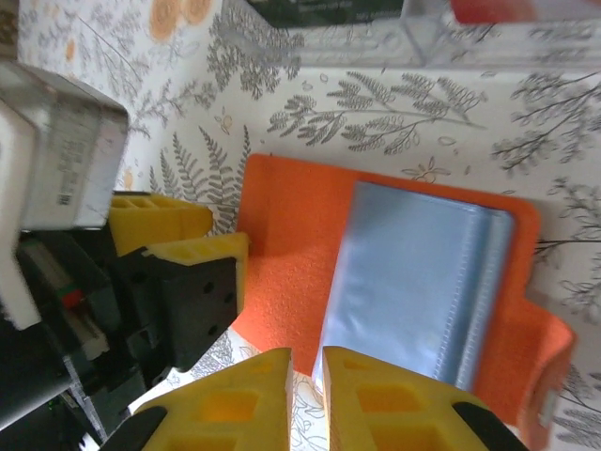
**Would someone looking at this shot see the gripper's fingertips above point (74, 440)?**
Yes.

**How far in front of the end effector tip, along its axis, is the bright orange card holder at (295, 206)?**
The bright orange card holder at (295, 206): 10.0cm.

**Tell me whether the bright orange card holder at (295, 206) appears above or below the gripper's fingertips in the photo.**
The bright orange card holder at (295, 206) appears above the gripper's fingertips in the photo.

